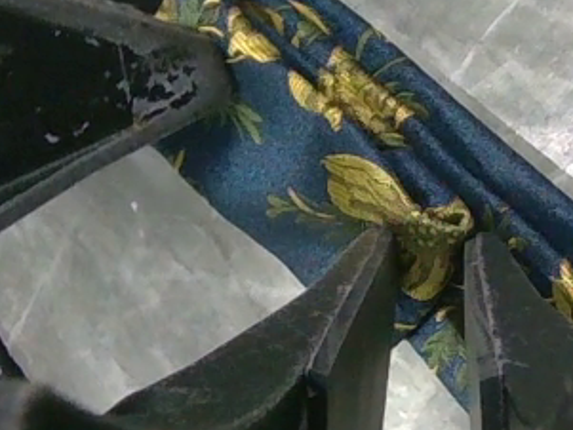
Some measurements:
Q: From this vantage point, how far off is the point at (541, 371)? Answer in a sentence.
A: Looking through the camera, the point at (541, 371) is about 3.1 inches away.
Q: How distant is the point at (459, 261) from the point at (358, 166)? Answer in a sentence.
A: The 3D distance between the point at (358, 166) and the point at (459, 261) comes to 1.0 inches.
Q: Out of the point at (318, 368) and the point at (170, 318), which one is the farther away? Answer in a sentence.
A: Between the point at (318, 368) and the point at (170, 318), the more distant from the lens is the point at (170, 318).
